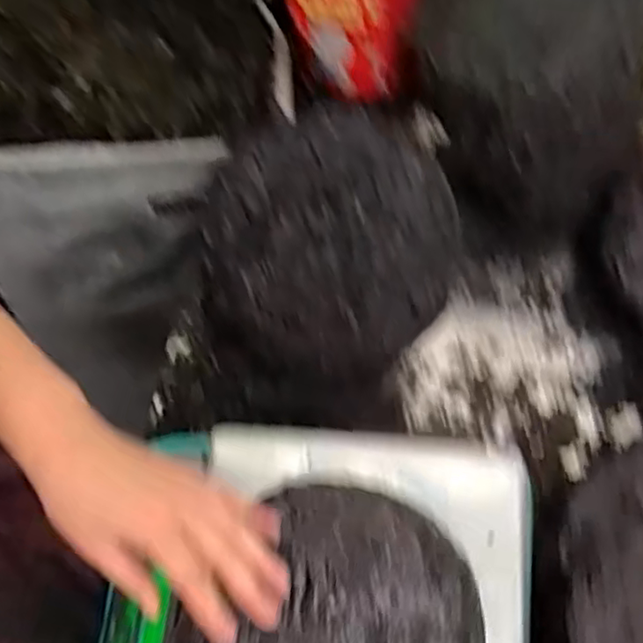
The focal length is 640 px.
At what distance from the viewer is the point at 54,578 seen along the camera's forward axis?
0.427 m

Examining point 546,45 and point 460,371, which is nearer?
point 546,45

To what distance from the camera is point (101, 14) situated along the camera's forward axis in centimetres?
69.1

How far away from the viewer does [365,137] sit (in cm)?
56.5

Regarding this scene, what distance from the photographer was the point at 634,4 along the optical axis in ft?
1.896

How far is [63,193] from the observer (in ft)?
2.051

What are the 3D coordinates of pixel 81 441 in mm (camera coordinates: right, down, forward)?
(-134, 71, 367)

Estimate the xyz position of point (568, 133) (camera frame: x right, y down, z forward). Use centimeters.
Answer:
(22.1, -15.9, 59.6)

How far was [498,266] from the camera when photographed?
719 millimetres

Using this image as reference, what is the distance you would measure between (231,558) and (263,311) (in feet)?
0.731

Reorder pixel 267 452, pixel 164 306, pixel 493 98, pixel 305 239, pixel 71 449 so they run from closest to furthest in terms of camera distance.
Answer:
pixel 71 449
pixel 267 452
pixel 305 239
pixel 493 98
pixel 164 306

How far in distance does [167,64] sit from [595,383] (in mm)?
539

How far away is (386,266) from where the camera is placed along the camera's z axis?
1.760ft

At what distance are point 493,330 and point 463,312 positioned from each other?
0.124 feet

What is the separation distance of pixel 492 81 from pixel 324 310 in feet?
0.815

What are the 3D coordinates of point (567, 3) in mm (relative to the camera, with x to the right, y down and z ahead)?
(215, -263, 603)

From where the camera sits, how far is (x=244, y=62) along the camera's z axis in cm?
74.8

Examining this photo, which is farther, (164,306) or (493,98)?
(164,306)

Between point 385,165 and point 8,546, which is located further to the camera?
point 385,165

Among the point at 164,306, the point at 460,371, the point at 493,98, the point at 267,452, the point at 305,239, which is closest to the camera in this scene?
the point at 267,452

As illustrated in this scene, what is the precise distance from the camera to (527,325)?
2.276 ft

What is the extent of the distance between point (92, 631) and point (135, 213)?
37.9 cm

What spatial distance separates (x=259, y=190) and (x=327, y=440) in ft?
0.693
